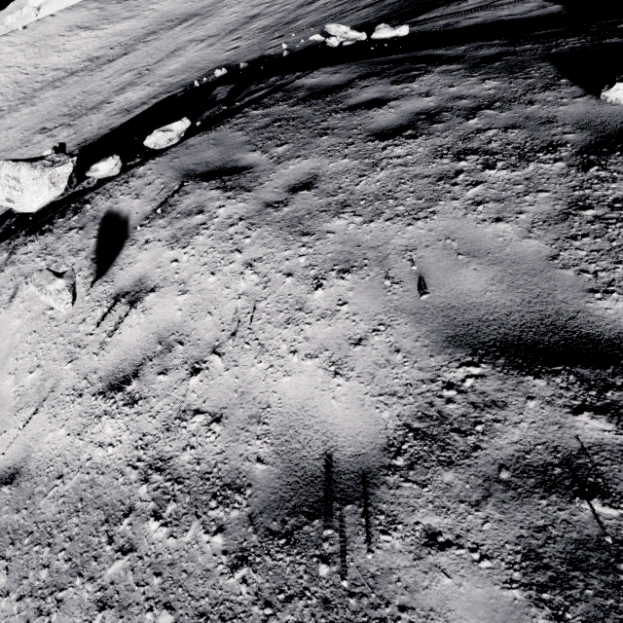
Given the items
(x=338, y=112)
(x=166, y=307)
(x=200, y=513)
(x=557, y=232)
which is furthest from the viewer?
(x=338, y=112)

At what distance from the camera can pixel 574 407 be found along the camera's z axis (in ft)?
5.71

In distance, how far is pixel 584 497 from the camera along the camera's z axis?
1535mm

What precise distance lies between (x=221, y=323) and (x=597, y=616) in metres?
2.83

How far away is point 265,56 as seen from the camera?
1977cm

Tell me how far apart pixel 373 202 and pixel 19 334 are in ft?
15.4

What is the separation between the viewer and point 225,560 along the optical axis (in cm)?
192

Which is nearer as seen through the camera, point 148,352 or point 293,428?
point 293,428

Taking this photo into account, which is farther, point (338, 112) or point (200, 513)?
point (338, 112)

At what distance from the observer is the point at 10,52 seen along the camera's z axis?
4919 cm

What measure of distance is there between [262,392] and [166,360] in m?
1.11

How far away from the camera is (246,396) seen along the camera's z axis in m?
2.47

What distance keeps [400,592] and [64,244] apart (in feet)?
18.8

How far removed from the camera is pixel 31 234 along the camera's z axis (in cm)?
526

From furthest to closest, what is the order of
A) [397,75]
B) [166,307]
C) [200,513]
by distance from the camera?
[397,75] > [166,307] > [200,513]

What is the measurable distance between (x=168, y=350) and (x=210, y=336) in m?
0.47

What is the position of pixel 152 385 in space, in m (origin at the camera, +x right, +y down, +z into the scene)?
(-1.46, 0.68, 2.86)

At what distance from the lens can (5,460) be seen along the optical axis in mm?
3104

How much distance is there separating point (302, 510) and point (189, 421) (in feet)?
3.85

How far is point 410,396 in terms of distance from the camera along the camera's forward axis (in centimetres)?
204

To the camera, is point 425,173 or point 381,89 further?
point 381,89

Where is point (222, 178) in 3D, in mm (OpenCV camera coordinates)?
(-1169, -1745, 4090)

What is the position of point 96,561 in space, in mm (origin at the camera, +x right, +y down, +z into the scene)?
(-1518, 1766, 2203)
